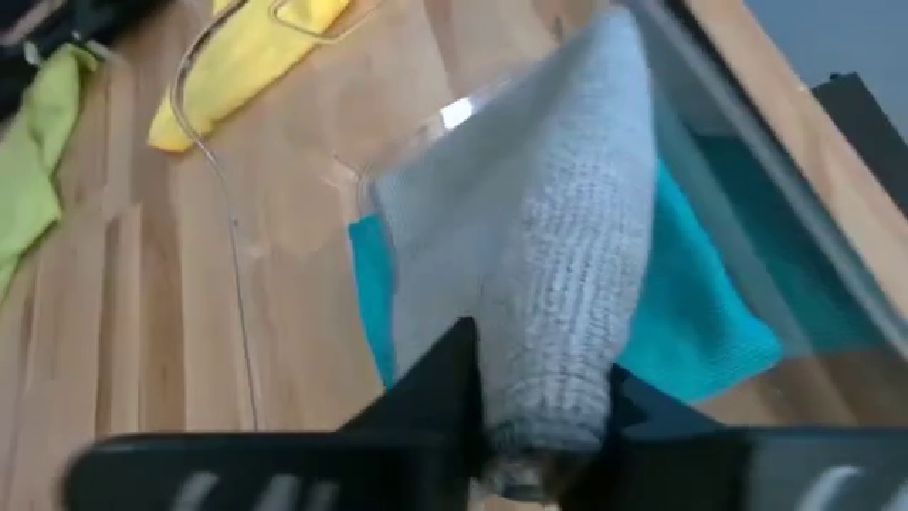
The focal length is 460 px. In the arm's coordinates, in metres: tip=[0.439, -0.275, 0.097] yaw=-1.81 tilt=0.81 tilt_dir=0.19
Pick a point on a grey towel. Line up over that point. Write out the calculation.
Grey towel: pixel (561, 354)
Spot straight below the gripper: (579, 376)
Gap right in the picture ~ 0.020 m (as if seen from straight overhead; perspective puts the point's pixel left of the landing spot)
Gap up in the picture ~ -0.010 m (as if seen from straight overhead; perspective puts the point's pixel above the landing spot)
Picture right, in the arm's axes = (cos(yaw), sin(yaw)) = (cos(-1.81), sin(-1.81)) = (-0.237, -0.972)
Picture up, in the arm's axes = (-sin(yaw), cos(yaw)) = (0.972, -0.237)
Move = gap right * picture right + gap up * picture up = 0.020 * (-0.237, -0.972) + (-0.010) * (0.972, -0.237) = (-0.014, -0.017) m
New position = tip + move = (0.439, -0.275) + (-0.014, -0.017) = (0.425, -0.292) m
Length of the move = sqrt((-0.014)**2 + (-0.017)**2) = 0.022 m
Lined up before moving (within 0.02 m)? 0.022 >= 0.02, so no
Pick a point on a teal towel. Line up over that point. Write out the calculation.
Teal towel: pixel (711, 312)
Spot straight below the gripper: (579, 376)
Gap right in the picture ~ 0.052 m
Gap up in the picture ~ 0.017 m
Picture right, in the arm's axes = (cos(yaw), sin(yaw)) = (cos(-1.81), sin(-1.81)) = (-0.237, -0.972)
Picture up, in the arm's axes = (-sin(yaw), cos(yaw)) = (0.972, -0.237)
Move = gap right * picture right + gap up * picture up = 0.052 * (-0.237, -0.972) + 0.017 * (0.972, -0.237) = (0.004, -0.055) m
New position = tip + move = (0.439, -0.275) + (0.004, -0.055) = (0.443, -0.330) m
Length of the move = sqrt(0.004**2 + (-0.055)**2) = 0.055 m
Lined up before moving (within 0.02 m)? 0.055 >= 0.02, so no
